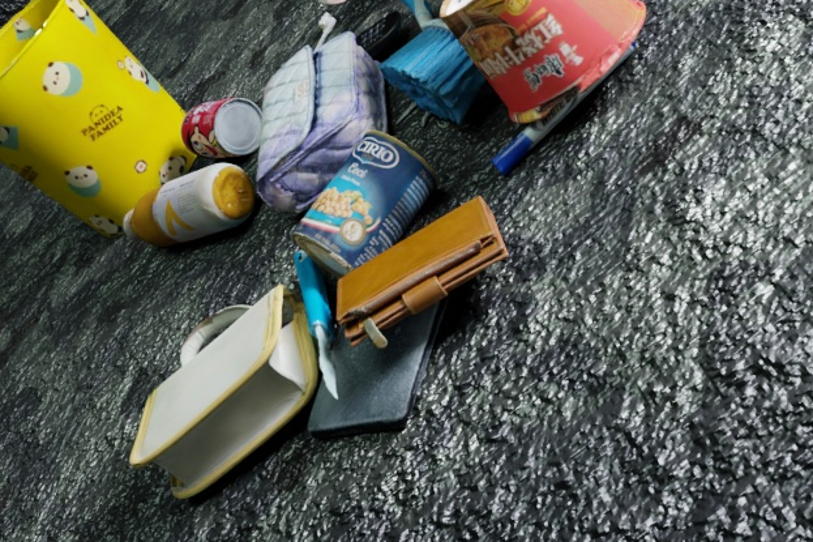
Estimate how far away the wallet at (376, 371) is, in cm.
87.8
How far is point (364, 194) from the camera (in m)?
0.950
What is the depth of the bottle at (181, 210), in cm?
128.4
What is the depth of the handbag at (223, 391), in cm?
97.7
